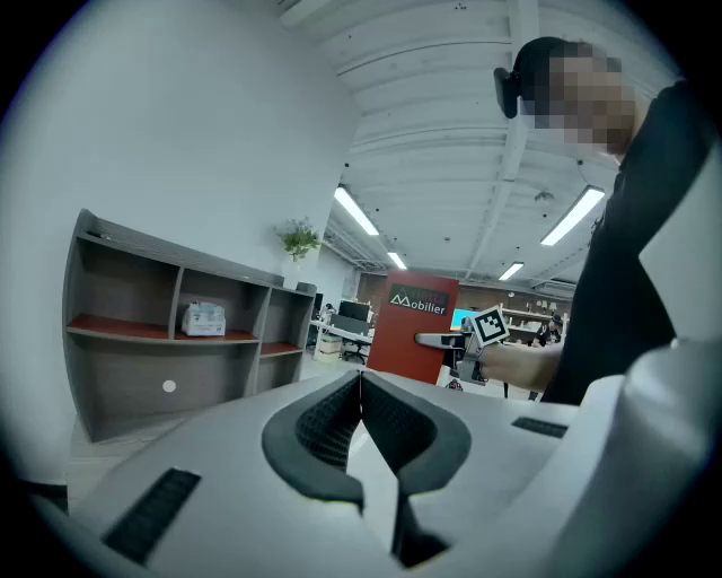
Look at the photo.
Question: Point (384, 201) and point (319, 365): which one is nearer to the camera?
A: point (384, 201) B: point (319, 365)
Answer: A

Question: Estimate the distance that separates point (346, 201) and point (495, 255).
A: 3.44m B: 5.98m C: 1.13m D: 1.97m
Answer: A

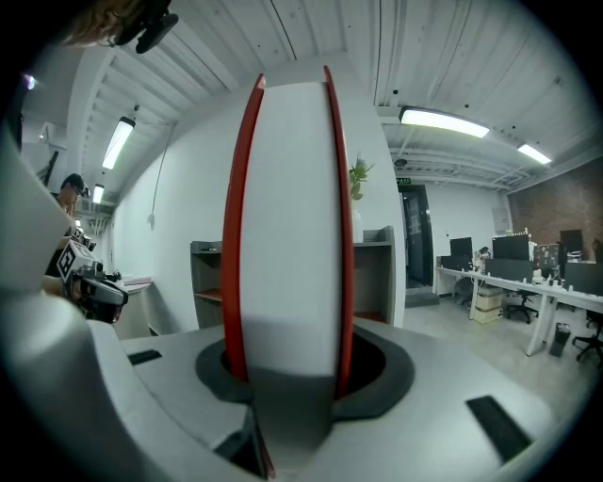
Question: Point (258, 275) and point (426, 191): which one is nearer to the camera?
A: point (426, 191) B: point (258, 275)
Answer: B

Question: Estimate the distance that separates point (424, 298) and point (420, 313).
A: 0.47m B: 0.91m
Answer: A

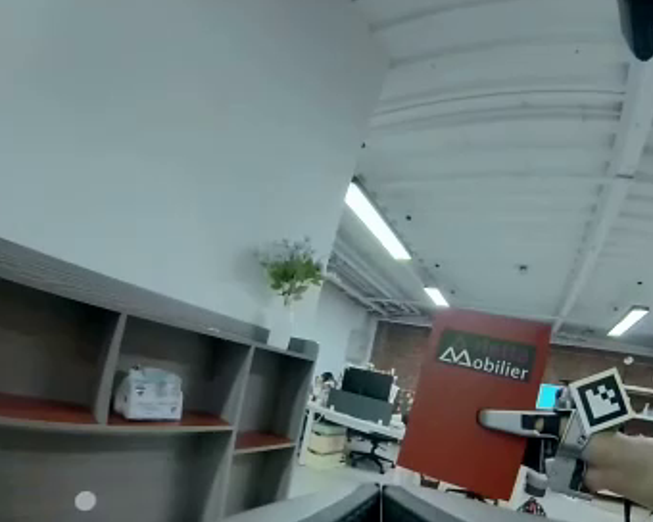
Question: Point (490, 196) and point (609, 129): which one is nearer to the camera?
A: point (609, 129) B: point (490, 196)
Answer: A

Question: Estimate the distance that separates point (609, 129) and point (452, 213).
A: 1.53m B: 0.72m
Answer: A

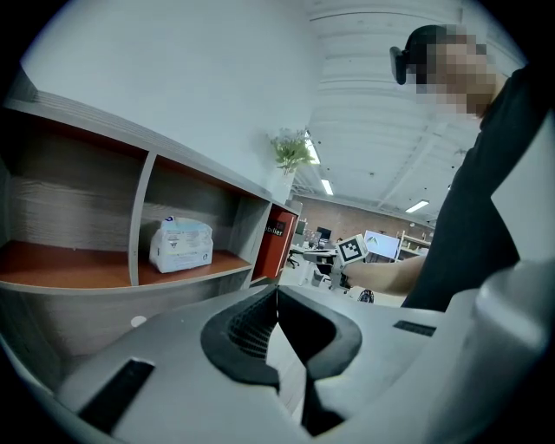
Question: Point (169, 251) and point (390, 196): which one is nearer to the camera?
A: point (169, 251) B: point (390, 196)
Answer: A

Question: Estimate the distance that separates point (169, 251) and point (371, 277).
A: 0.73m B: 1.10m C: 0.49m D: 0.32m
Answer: C

